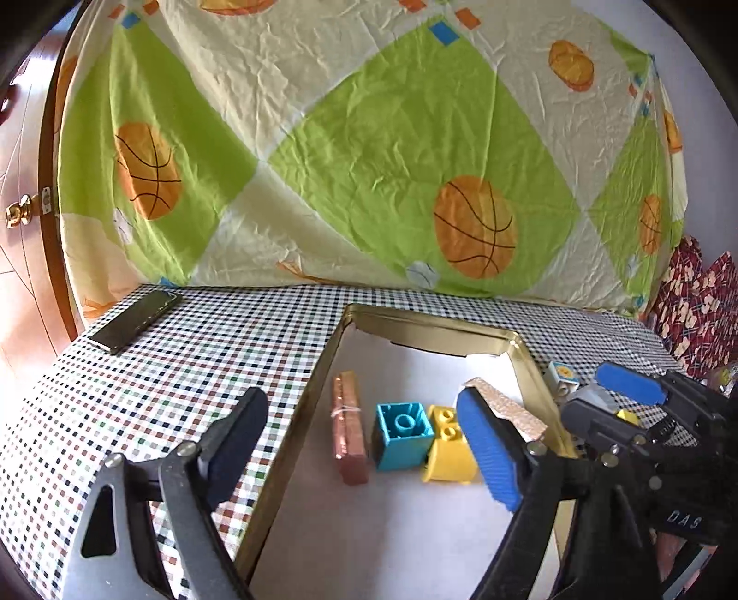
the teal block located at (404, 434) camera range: 6.6 inches.
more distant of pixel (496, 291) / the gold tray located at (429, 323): Pixel (496, 291).
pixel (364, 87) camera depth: 10.9 inches.
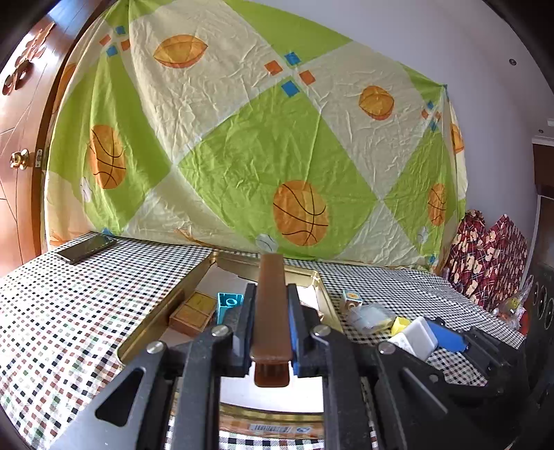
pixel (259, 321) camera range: 3.6 inches.
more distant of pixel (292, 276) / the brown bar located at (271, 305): Pixel (292, 276).
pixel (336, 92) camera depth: 17.7 inches.
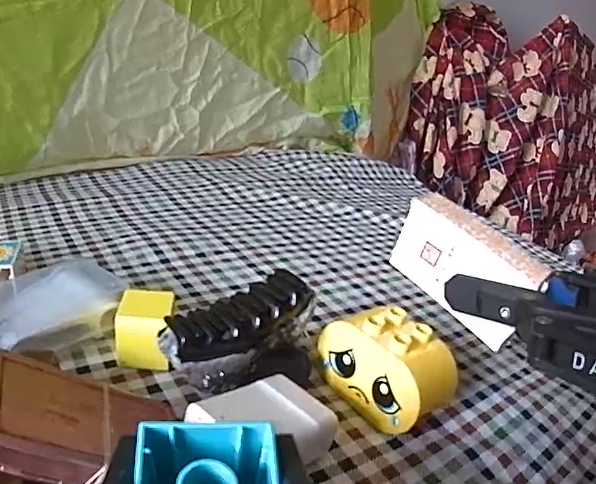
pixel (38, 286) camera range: 8.8 inches.
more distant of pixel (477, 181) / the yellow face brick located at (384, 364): Pixel (477, 181).
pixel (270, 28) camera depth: 22.5 inches.
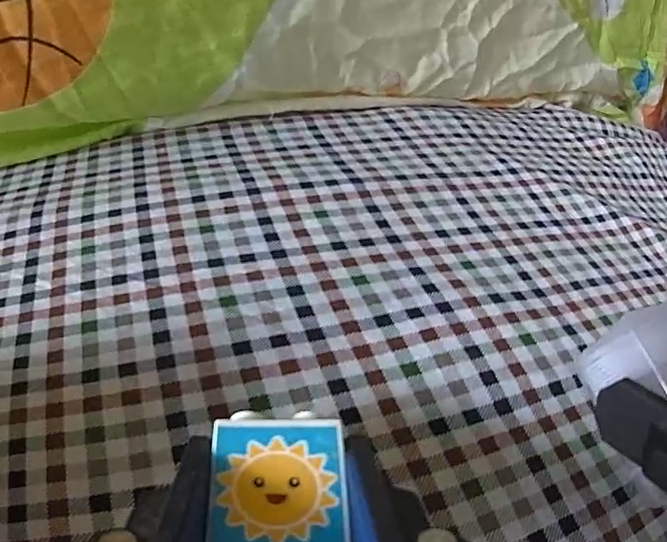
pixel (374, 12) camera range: 11.0 inches.
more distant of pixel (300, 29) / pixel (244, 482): Pixel (300, 29).
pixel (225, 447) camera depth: 4.1 inches.
